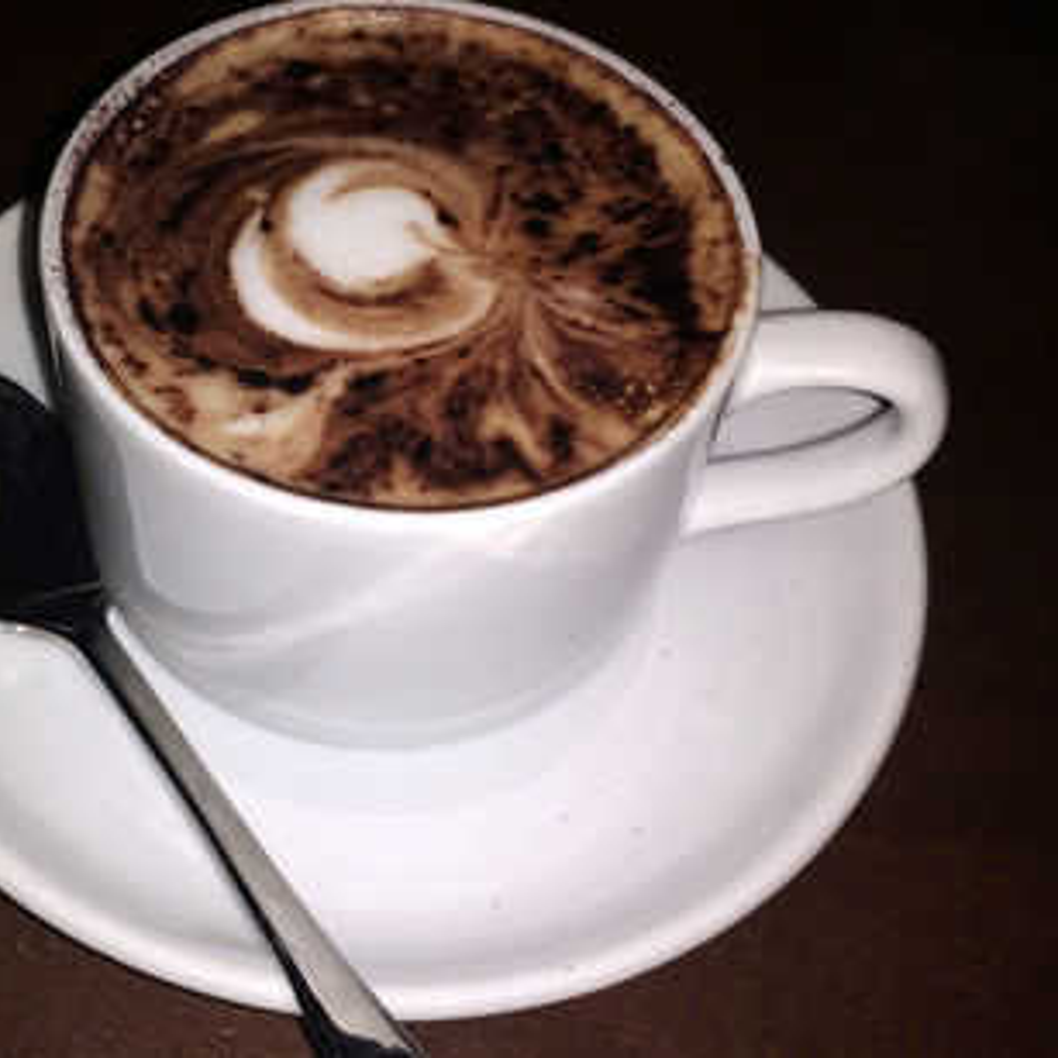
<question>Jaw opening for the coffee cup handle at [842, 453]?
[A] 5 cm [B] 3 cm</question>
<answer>B</answer>
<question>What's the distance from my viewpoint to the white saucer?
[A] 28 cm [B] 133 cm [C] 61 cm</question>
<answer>A</answer>
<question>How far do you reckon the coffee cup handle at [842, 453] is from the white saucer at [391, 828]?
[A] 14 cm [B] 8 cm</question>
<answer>B</answer>
